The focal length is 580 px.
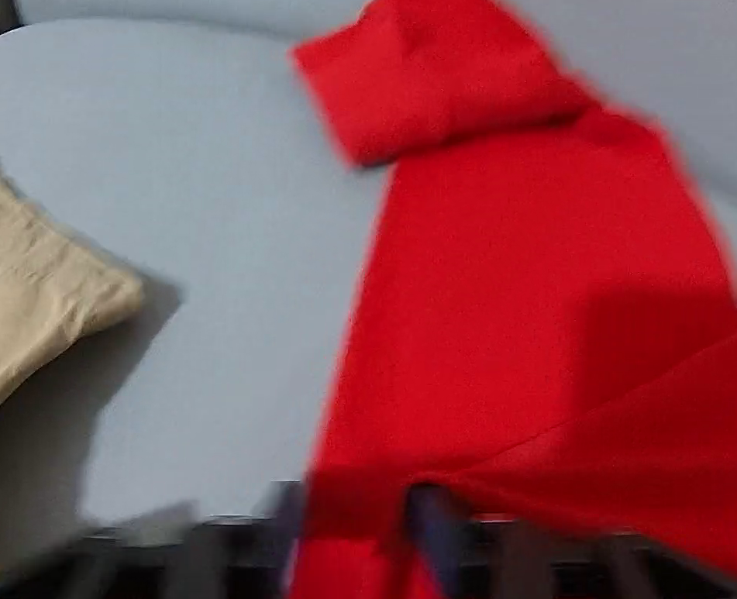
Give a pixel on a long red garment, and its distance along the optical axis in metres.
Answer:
[522,294], 0.212 metres

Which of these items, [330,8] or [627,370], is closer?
[627,370]

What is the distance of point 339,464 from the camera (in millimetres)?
160

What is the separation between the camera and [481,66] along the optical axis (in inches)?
9.66

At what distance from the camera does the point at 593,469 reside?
14.6cm

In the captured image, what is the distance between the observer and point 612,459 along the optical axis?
0.15 metres

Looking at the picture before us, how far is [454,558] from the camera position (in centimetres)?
8.8

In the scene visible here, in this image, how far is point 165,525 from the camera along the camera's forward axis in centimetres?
16.2

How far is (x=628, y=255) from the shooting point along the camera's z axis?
0.749ft

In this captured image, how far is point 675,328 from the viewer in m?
0.21

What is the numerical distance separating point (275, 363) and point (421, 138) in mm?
114

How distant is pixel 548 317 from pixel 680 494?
0.08 m

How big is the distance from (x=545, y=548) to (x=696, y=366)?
114 mm

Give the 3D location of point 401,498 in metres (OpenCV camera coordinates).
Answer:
(0.009, 0.052, 0.145)

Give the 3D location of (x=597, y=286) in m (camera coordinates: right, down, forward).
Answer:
(0.091, -0.006, 0.217)

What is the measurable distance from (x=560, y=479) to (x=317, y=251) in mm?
125

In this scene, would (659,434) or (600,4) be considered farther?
(600,4)

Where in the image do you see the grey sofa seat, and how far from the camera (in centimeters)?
(166, 186), 23.6 centimeters

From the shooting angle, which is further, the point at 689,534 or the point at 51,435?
the point at 51,435
